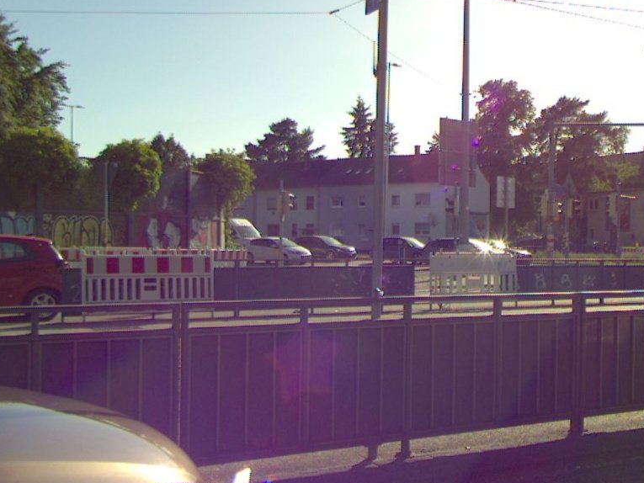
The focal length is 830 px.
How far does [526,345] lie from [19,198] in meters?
20.0

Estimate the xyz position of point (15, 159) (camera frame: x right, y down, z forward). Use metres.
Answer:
(-7.88, -2.06, 22.55)

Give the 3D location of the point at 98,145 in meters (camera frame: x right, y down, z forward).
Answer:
(-6.44, -2.70, 25.05)

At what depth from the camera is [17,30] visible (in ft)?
163

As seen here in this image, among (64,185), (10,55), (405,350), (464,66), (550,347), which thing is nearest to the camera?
(405,350)

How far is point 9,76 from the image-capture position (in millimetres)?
47379

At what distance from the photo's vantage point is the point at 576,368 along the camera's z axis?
5797 mm

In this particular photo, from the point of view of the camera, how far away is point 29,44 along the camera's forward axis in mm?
52762

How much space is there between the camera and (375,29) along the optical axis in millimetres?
5095

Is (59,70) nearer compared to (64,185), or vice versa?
(64,185)

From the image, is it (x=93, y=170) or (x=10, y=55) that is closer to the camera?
(x=93, y=170)

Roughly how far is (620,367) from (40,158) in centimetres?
1950

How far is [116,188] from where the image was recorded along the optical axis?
25239 millimetres

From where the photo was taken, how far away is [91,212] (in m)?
24.8

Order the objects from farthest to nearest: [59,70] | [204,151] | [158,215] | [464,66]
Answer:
[59,70] > [464,66] > [204,151] > [158,215]

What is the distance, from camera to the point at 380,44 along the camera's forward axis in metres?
5.04

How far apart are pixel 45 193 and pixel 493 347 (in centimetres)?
2027

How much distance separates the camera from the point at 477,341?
214 inches

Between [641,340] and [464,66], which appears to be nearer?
[641,340]

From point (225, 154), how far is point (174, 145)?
356 inches

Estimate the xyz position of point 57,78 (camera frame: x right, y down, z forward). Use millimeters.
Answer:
(-15966, -9587, 52692)

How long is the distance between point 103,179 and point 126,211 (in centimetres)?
116

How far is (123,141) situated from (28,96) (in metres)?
27.6
